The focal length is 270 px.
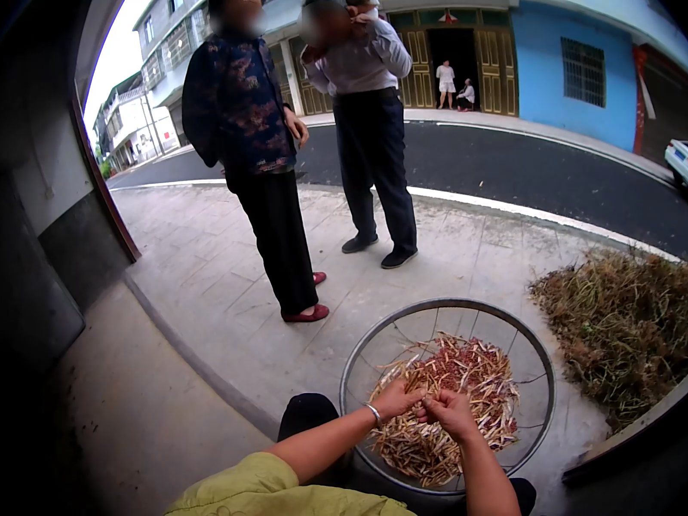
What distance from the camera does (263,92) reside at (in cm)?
71.0

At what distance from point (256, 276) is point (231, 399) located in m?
0.848

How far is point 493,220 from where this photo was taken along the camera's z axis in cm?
174.3

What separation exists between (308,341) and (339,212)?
47.40 inches

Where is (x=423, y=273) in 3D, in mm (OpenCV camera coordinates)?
(440, 86, 1426)

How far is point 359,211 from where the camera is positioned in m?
1.455

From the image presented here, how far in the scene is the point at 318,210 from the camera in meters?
2.241

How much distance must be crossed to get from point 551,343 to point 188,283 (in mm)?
2195

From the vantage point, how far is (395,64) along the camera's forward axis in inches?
31.88

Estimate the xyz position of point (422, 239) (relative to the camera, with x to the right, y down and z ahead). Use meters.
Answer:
(0.520, -0.126, 1.704)

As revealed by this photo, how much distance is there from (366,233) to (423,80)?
7.801m

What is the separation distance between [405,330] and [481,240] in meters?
0.877

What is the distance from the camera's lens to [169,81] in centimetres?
653.8

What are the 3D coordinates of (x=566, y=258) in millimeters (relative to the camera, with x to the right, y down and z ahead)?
(1431, -8, 1268)

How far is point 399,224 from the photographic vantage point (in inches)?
53.97

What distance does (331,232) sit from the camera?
75.02 inches

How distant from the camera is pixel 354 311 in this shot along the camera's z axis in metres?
1.293

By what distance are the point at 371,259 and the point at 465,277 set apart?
1.868 feet

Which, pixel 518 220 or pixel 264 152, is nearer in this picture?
pixel 264 152
